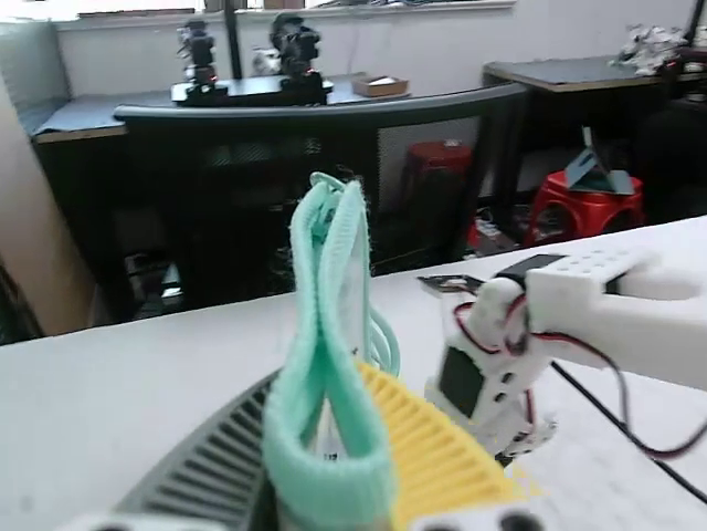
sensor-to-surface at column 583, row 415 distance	38 cm
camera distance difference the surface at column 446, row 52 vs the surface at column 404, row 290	147 cm
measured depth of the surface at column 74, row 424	40 cm
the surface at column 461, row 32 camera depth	199 cm
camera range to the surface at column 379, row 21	188 cm
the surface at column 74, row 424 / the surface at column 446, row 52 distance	198 cm
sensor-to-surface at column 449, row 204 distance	69 cm
